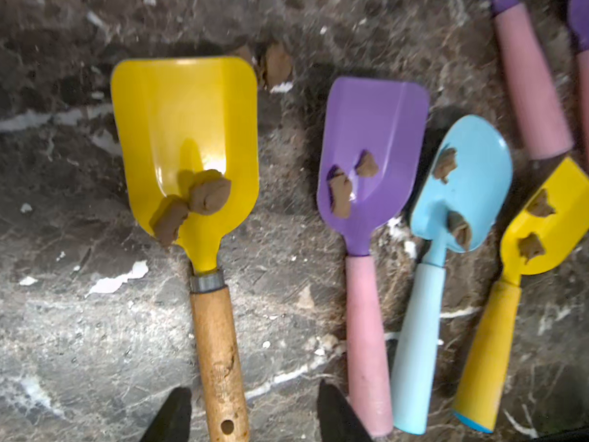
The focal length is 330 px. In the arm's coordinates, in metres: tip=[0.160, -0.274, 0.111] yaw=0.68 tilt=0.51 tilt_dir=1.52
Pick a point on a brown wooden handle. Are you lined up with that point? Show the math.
Brown wooden handle: pixel (217, 345)
Spot straight below the gripper: (193, 301)
Error right in the image ≈ 0.011 m
Error up in the image ≈ -0.021 m
Image right, in the arm's axes = (cos(yaw), sin(yaw)) = (cos(0.68), sin(0.68)) = (0.778, 0.629)
Image up, in the arm's axes = (-sin(yaw), cos(yaw)) = (-0.629, 0.778)
Move = error right × image right + error up × image up = 0.011 × (0.778, 0.629) + (-0.021) × (-0.629, 0.778) = (0.022, -0.009) m
Target = tip + move = (0.160, -0.274) + (0.022, -0.009) = (0.182, -0.283) m
Distance to move = √(0.022² + (-0.009)²) = 0.024 m
Lined up (within 0.02 m)? 0.024 ≥ 0.02, so no
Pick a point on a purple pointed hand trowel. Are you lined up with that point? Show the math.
Purple pointed hand trowel: pixel (377, 112)
Spot straight below the gripper: (193, 301)
Error right in the image ≈ 0.112 m
Error up in the image ≈ 0.097 m
Image right, in the arm's axes = (cos(yaw), sin(yaw)) = (cos(0.68), sin(0.68)) = (0.778, 0.629)
Image up, in the arm's axes = (-sin(yaw), cos(yaw)) = (-0.629, 0.778)
Move = error right × image right + error up × image up = 0.112 × (0.778, 0.629) + 0.097 × (-0.629, 0.778) = (0.026, 0.146) m
Target = tip + move = (0.160, -0.274) + (0.026, 0.146) = (0.186, -0.128) m
Distance to move = √(0.026² + 0.146²) = 0.148 m
Lined up (within 0.02 m)? 0.148 ≥ 0.02, so no
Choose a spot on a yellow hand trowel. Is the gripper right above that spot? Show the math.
Yellow hand trowel: pixel (563, 210)
Spot straight below the gripper: (193, 301)
Error right in the image ≈ 0.294 m
Error up in the image ≈ 0.036 m
Image right, in the arm's axes = (cos(yaw), sin(yaw)) = (cos(0.68), sin(0.68)) = (0.778, 0.629)
Image up, in the arm's axes = (-sin(yaw), cos(yaw)) = (-0.629, 0.778)
Move = error right × image right + error up × image up = 0.294 × (0.778, 0.629) + 0.036 × (-0.629, 0.778) = (0.206, 0.213) m
Target = tip + move = (0.160, -0.274) + (0.206, 0.213) = (0.366, -0.061) m
Distance to move = √(0.206² + 0.213²) = 0.296 m
Lined up (within 0.02 m)? 0.296 ≥ 0.02, so no
